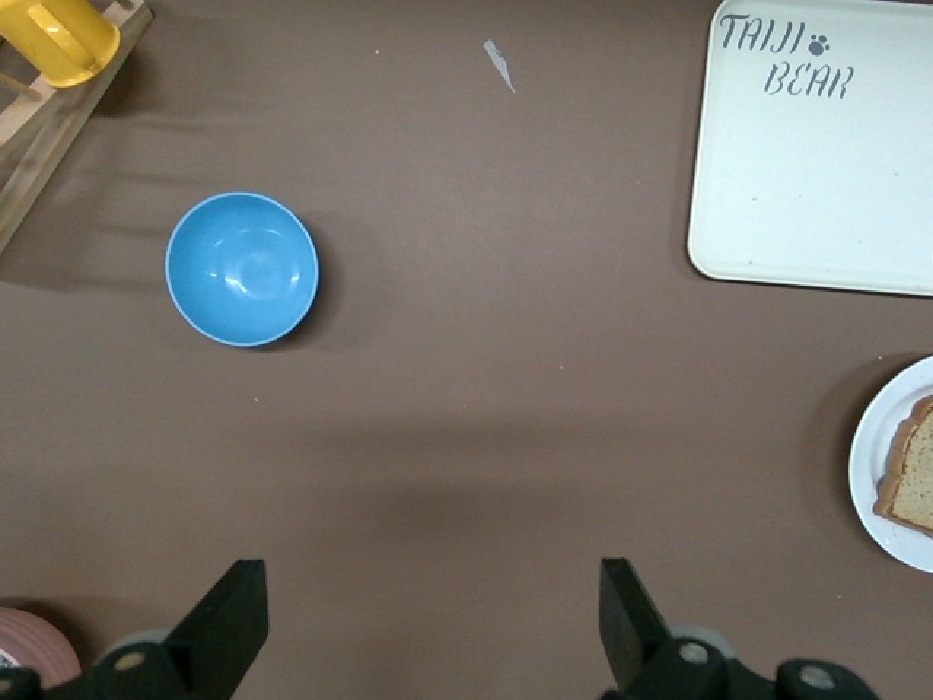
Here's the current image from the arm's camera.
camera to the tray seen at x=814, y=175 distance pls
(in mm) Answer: Maybe 541 mm.
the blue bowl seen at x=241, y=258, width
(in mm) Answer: Roughly 132 mm.
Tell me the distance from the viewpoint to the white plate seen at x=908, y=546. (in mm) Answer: The white plate seen at x=908, y=546 sits about 554 mm away.
